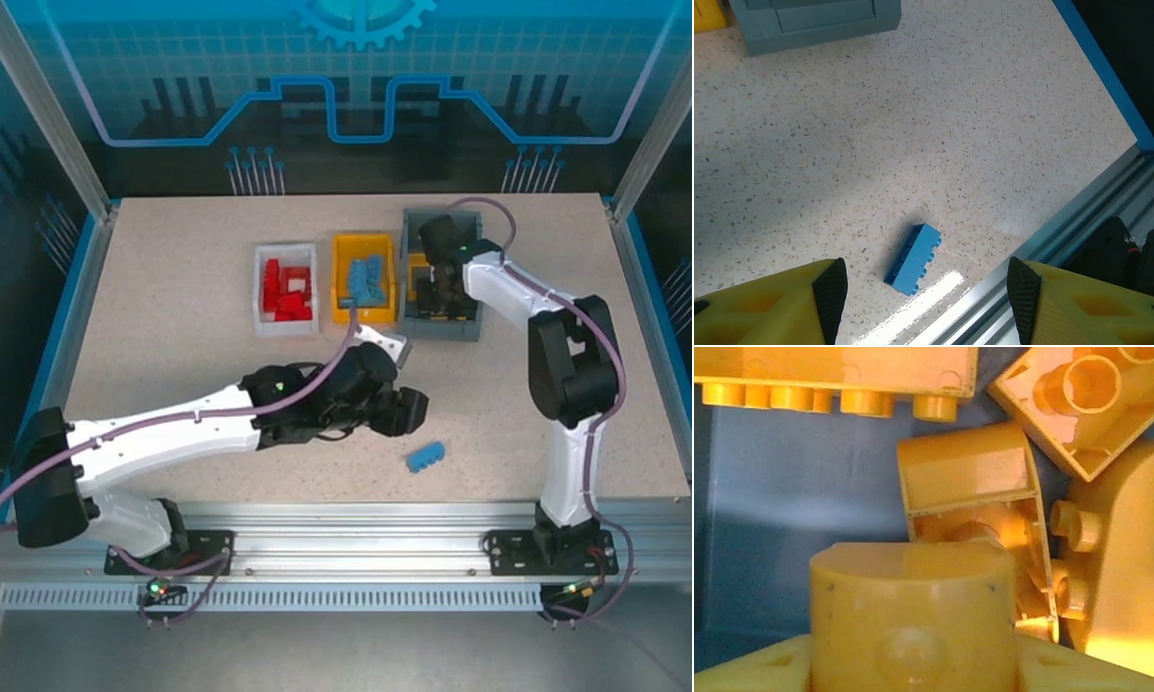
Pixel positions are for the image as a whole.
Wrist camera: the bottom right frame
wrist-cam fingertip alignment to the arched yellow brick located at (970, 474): right by 13 millimetres, up by 24 millimetres
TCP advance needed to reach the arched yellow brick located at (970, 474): 33 millimetres
